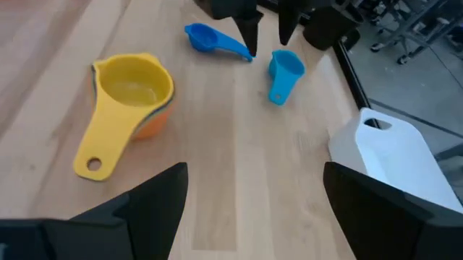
**If the gripper moved sideways into the yellow cup at (132, 79), which side of the gripper, left or right, would trail behind the contact, as the camera sees it?**
right

**Dragging a cursor across the photo from the right edge to the left edge, which would it pass first, the light blue cup at (286, 68) or the handle at (116, 118)?**
the light blue cup

**With only rightward moves allowed in the camera's view, which of the handle at (116, 118) or the light blue cup at (286, 68) should be moved to close the gap between them?**
the handle

**To make 'the light blue cup at (286, 68) is ___ the camera than the yellow cup at (132, 79)' true, which would you put in the blank, farther from or closer to?**
farther from

**If a sonar at the camera pinged, whose echo would come back first, the handle at (116, 118) or the light blue cup at (286, 68)?**
the handle

**After a quarter turn clockwise of the image, which of the handle at (116, 118) or the light blue cup at (286, 68) lies closer to the left edge?**
the handle

